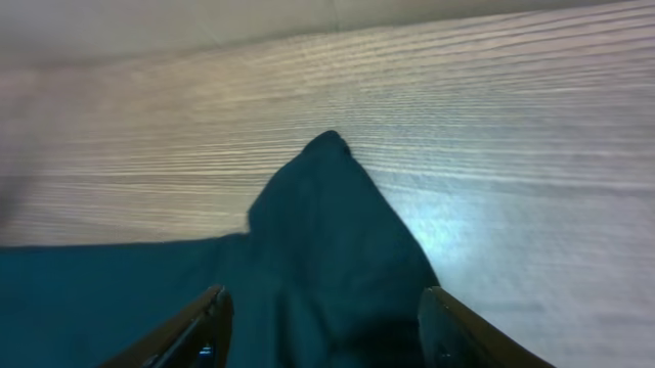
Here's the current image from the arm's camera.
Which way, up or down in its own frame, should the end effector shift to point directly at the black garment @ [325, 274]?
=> down
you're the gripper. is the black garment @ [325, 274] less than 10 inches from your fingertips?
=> yes
